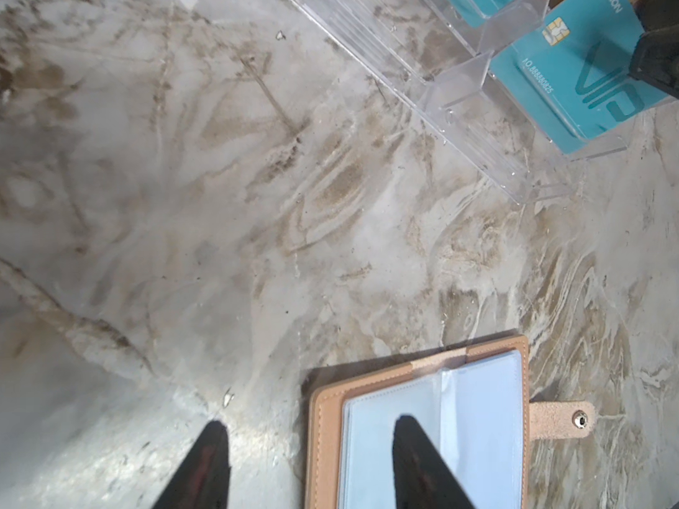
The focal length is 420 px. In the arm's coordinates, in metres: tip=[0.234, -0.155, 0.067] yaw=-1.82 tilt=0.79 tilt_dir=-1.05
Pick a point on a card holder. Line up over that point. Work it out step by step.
Card holder: pixel (325, 461)
Going straight down, the gripper lands at: (203, 376)
Error right in the picture: about 0.046 m
Error up in the picture: about -0.037 m
Picture right, in the arm's axes = (cos(yaw), sin(yaw)) = (cos(-1.82), sin(-1.82)) = (-0.247, -0.969)
Picture up, in the arm's axes = (-sin(yaw), cos(yaw)) = (0.969, -0.247)
Move = error right * picture right + error up * picture up = 0.046 * (-0.247, -0.969) + (-0.037) * (0.969, -0.247) = (-0.047, -0.035) m
Target = tip + move = (0.234, -0.155) + (-0.047, -0.035) = (0.187, -0.190) m
Length of the move = sqrt((-0.047)^2 + (-0.035)^2) = 0.059 m
Already lined up (within 0.02 m)? 0.059 >= 0.02, so no
